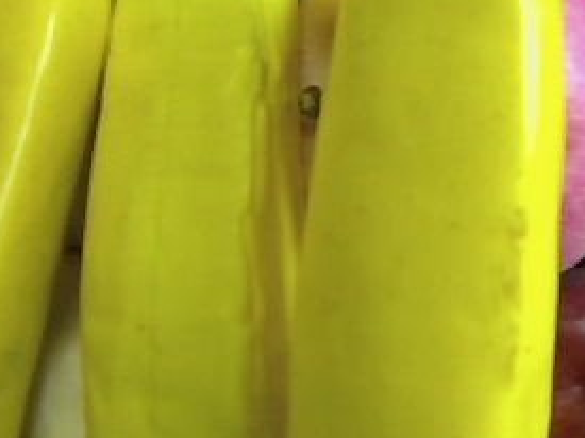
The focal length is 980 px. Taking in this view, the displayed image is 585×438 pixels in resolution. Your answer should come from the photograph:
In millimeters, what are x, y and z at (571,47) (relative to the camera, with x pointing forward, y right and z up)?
(182, 53, 33)

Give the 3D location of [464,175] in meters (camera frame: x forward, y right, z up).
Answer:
(0.140, 0.025, 0.006)

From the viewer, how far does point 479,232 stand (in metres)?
0.140

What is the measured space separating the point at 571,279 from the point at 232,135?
8.5 centimetres

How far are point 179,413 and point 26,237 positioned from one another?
0.127 feet

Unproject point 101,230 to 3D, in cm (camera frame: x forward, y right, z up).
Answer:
(17.7, -3.2, -0.2)

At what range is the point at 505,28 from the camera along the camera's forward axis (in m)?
0.140

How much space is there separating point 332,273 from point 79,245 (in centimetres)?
5.9

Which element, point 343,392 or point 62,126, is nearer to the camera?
point 343,392

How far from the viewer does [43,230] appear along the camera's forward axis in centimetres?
17.5

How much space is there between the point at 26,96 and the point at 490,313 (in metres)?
0.086

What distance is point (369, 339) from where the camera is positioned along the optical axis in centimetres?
14.5

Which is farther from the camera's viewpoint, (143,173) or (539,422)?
(143,173)

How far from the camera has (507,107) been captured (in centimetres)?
14.0

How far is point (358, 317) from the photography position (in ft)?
0.478

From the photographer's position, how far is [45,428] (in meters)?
0.201

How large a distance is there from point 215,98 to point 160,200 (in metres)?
0.020

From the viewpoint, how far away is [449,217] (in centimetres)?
14.0

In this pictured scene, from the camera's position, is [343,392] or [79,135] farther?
[79,135]

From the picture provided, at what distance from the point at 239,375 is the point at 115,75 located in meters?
0.057

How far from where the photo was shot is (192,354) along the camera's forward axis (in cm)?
17.0

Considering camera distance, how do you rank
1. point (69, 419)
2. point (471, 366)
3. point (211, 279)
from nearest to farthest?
point (471, 366) < point (211, 279) < point (69, 419)

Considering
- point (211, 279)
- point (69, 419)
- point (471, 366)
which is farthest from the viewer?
point (69, 419)
